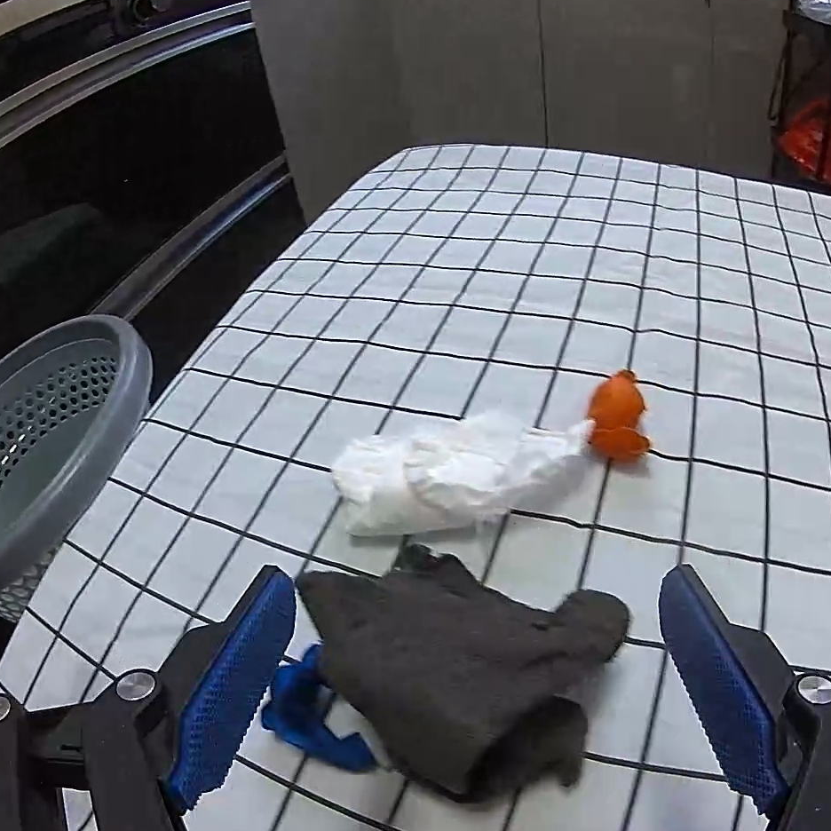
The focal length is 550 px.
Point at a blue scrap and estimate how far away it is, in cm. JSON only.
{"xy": [306, 713], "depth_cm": 17.6}
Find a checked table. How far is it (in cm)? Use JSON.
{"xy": [786, 336], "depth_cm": 30.1}
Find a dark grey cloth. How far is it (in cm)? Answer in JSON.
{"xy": [466, 673], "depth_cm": 15.3}
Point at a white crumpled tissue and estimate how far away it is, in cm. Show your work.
Position in the image: (448, 478)
Edge pixels: (341, 498), (590, 446)
Size in the image = √((590 − 341)² + (498 − 446)²) = 254 px
Physical size ≈ 11.0 cm
Depth = focal length × physical size ÷ size in the image = 550 × 11.0 ÷ 254 = 23.8 cm
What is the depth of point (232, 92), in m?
0.65
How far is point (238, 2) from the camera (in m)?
0.57
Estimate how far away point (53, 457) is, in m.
0.42
